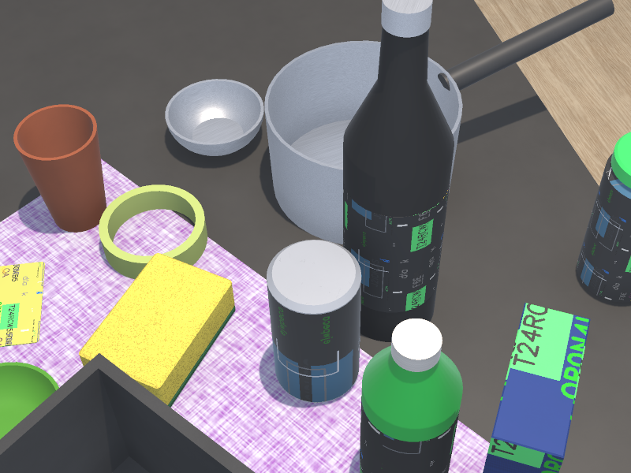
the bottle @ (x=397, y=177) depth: 62.2 centimetres
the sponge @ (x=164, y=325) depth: 72.9 centimetres
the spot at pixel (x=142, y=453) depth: 66.6 centimetres
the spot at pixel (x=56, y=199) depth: 80.7 centimetres
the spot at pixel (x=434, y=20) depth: 104.3 centimetres
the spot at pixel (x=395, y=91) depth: 59.6 centimetres
